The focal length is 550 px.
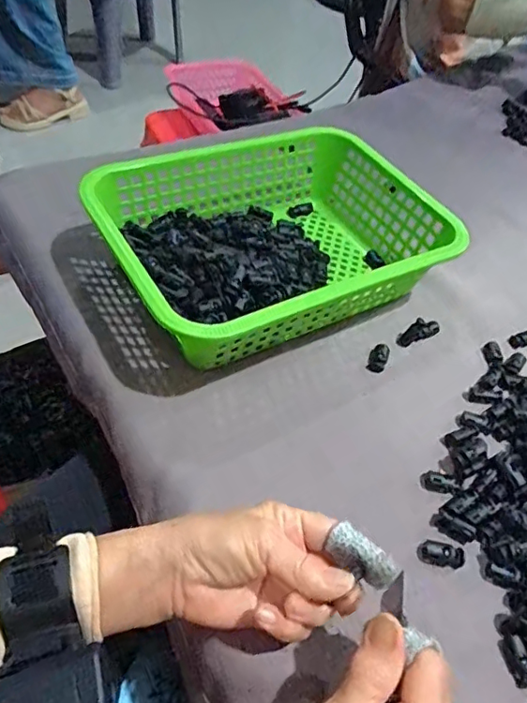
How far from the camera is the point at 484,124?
0.810 m

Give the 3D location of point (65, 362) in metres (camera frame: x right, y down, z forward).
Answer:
(-0.163, 0.009, 0.450)

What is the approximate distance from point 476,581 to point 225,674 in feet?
0.580

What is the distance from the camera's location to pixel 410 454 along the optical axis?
0.426 m

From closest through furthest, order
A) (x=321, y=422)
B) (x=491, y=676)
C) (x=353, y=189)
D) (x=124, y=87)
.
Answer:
(x=491, y=676) → (x=321, y=422) → (x=353, y=189) → (x=124, y=87)

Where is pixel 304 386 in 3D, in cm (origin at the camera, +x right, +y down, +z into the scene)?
(3.4, 2.9, 45.1)

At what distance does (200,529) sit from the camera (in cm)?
30.5

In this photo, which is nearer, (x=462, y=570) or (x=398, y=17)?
(x=462, y=570)

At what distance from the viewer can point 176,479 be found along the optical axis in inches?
15.48

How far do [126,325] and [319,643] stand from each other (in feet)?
0.936

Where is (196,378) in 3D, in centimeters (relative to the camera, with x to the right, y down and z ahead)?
(-5.5, 2.2, 44.6)

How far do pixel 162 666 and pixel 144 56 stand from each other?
2.006 meters

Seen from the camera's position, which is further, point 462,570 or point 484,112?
point 484,112

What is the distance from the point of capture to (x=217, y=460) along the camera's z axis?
40.3 cm

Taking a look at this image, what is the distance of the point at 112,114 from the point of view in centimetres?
168.7

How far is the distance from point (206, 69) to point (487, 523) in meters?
1.151

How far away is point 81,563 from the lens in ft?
0.952

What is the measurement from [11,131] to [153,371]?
1460mm

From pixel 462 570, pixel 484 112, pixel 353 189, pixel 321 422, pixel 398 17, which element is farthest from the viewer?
pixel 398 17

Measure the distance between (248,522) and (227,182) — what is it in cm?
36.2

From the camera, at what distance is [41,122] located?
158.5cm

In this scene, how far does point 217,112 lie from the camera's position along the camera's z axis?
1184 millimetres

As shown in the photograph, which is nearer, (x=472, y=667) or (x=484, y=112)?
(x=472, y=667)
